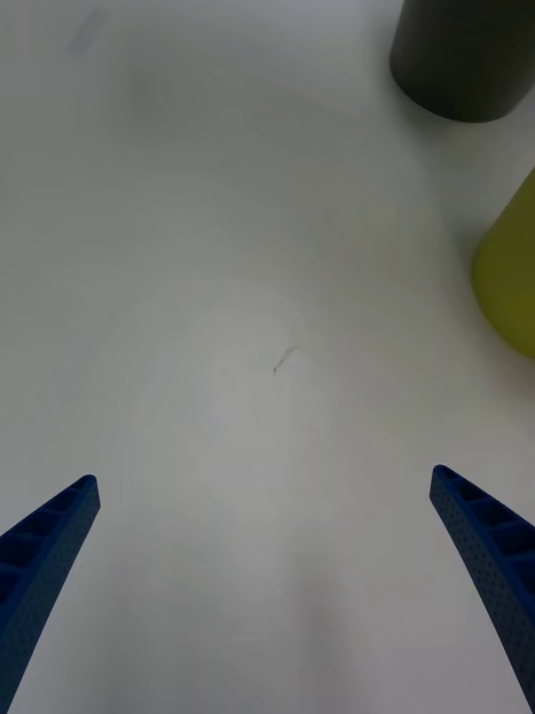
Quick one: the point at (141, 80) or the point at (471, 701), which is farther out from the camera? the point at (141, 80)
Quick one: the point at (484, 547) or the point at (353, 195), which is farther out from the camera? the point at (353, 195)
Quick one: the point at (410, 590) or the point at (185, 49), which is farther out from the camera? the point at (185, 49)
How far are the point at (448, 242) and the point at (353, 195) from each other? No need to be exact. about 10 centimeters
